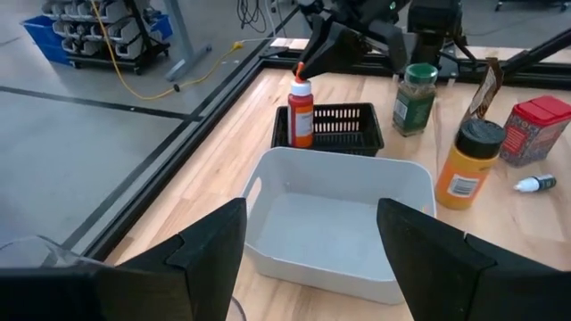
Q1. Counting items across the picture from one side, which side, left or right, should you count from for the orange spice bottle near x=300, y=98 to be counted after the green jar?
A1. right

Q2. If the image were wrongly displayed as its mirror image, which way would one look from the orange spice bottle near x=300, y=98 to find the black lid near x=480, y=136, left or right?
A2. left

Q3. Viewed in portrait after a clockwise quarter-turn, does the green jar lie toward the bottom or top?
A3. bottom

